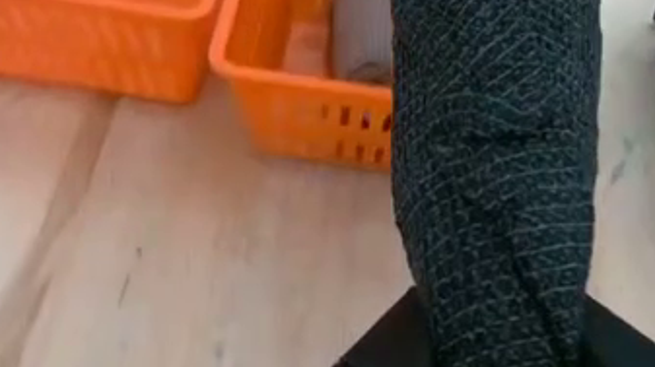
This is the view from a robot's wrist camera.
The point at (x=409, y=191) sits 3.9 inches from the camera.
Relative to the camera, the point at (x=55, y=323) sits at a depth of 8.0 inches.
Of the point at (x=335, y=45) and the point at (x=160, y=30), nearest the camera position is the point at (x=160, y=30).
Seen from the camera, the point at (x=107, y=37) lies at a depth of 8.8 inches.
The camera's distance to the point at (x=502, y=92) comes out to 3.6 inches.
